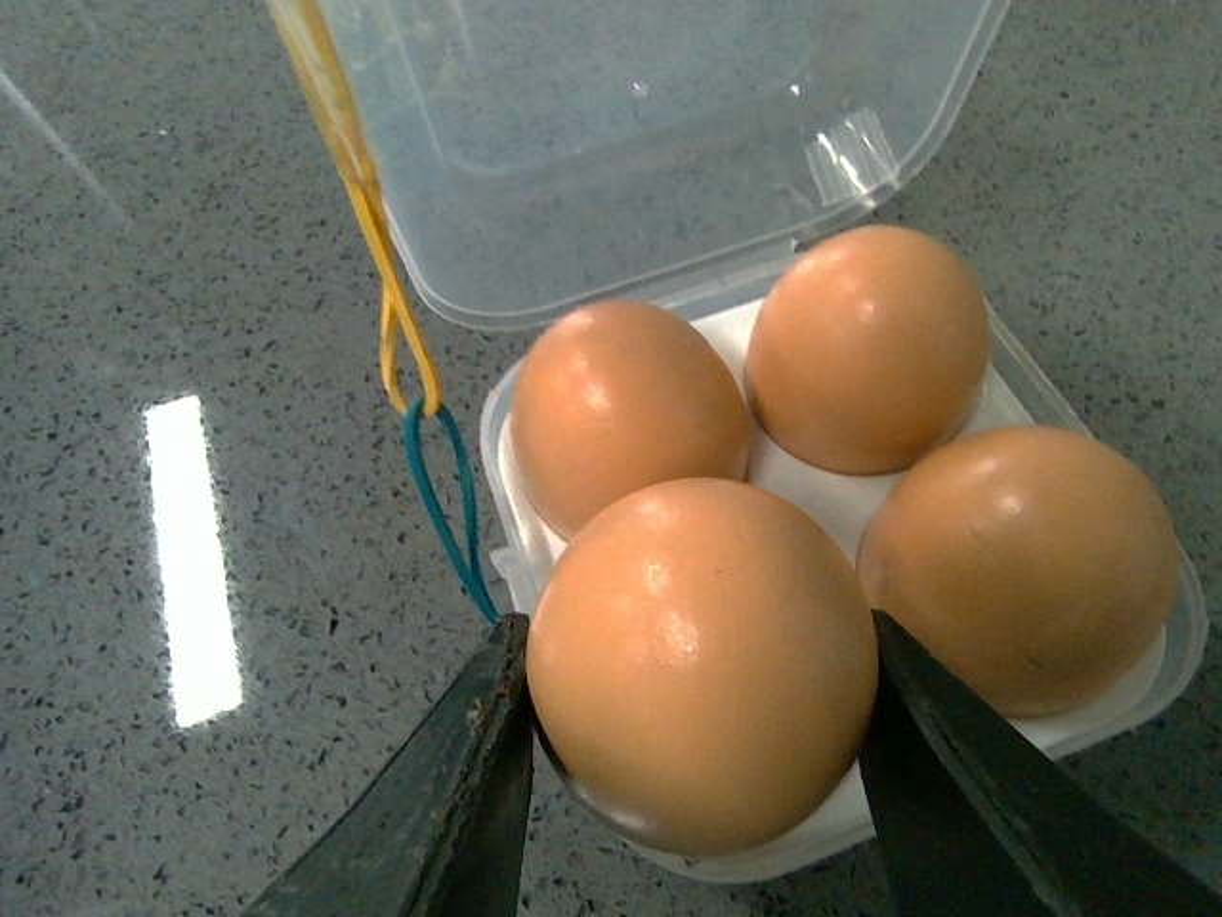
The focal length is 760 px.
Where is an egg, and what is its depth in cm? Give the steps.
Position in the image: (701, 660)
Edge pixels: (576, 535), (831, 790)
Size in pixels = √((831 - 576)² + (790 - 535)²) = 361 px
Actual size ≈ 3.9 cm
Distance from the camera = focal length × actual size / size in pixels = 760 × 3.9 / 361 = 8.2 cm
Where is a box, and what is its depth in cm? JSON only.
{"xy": [1158, 686], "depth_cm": 10.9}
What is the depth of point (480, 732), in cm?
7.5
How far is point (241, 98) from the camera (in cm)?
25.7
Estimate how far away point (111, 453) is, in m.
0.187
